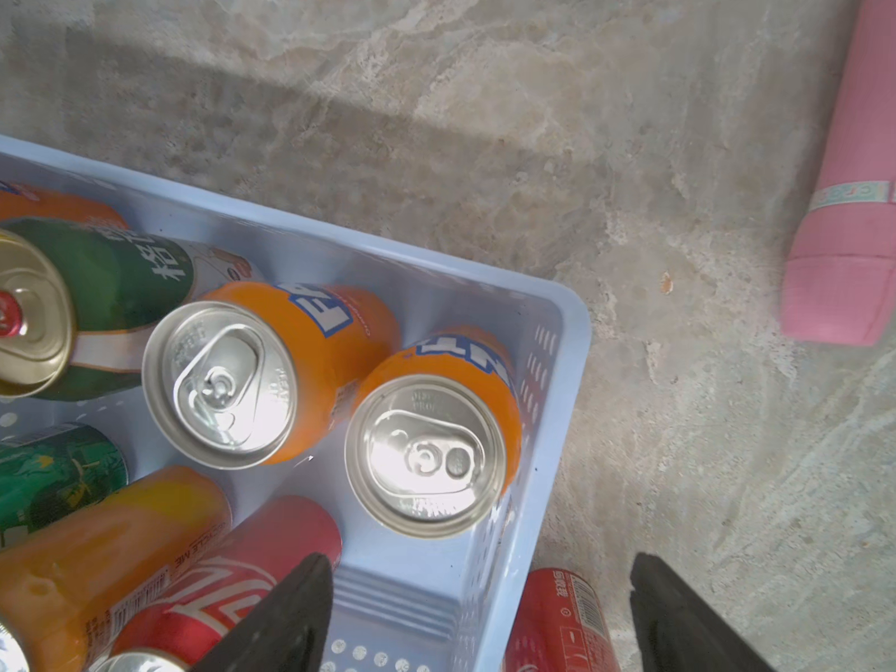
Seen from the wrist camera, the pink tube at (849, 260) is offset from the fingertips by 17 cm right.
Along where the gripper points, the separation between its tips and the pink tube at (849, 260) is 11 cm.
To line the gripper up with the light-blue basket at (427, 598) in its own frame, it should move 4 cm left and 17 cm down.
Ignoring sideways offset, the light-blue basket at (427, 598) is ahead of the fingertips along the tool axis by 10 cm.
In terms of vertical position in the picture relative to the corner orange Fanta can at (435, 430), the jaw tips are further down.
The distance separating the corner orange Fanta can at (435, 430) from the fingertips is 4 cm.
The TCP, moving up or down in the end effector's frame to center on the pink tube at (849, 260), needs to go 5 cm up.
